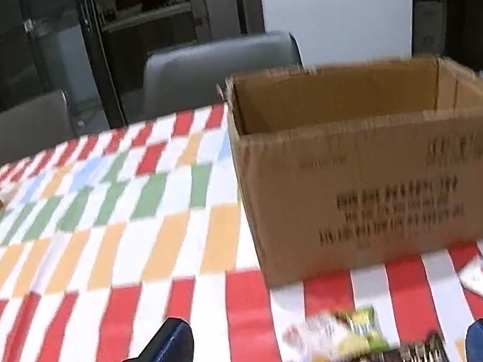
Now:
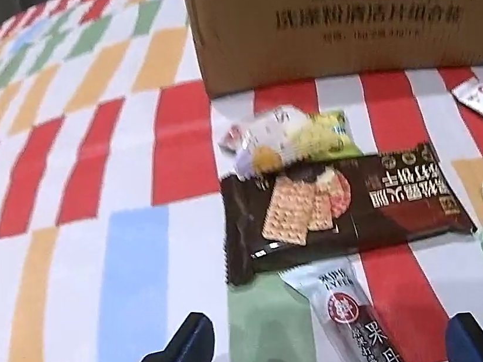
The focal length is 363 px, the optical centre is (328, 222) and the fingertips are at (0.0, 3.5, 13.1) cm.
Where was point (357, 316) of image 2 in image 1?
out of view
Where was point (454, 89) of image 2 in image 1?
[461, 272]
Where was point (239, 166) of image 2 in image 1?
out of view
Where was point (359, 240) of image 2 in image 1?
out of view
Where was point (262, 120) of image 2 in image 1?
[316, 334]
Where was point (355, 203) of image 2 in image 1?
out of view
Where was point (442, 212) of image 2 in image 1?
out of view
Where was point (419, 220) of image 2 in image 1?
out of view
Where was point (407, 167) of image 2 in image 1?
[418, 358]
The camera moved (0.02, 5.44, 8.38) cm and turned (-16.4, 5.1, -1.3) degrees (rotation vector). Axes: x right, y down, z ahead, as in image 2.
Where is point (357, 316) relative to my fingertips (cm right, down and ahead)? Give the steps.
In image 1: out of view, so can't triangulate
Depth ~ 14.2 cm
Right of the camera = (x - centre x) * depth / focal length = (357 - 328) * 14.2 / 363 = 1.1 cm
Down from the camera = (y - centre y) * depth / focal length = (316 - 222) * 14.2 / 363 = 3.7 cm
Offset = (right, down, depth) - fingertips = (1.1, 3.7, 14.2) - (0.0, 3.5, 13.1) = (1.1, 0.2, 1.1) cm
Between the fingers? maybe
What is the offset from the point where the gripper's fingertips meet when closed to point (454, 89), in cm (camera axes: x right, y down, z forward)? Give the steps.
In image 1: (461, 272)
Lens distortion: too large to triangulate
Depth ~ 23.9 cm
Right of the camera ~ 9.1 cm
Down from the camera ~ -9.6 cm
Offset = (right, down, depth) - fingertips = (9.1, -9.6, 23.9) - (0.0, 3.5, 13.1) = (9.1, -13.1, 10.8) cm
Between the fingers? no
